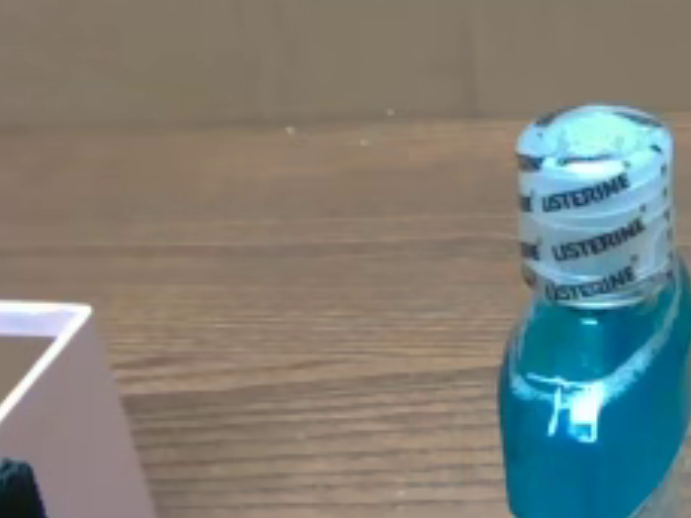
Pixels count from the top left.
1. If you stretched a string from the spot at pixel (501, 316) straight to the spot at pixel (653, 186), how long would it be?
25.8 cm
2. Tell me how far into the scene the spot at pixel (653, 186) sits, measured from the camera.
18.7 cm
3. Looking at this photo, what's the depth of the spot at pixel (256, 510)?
36.8 cm
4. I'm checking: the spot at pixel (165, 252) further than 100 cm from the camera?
no
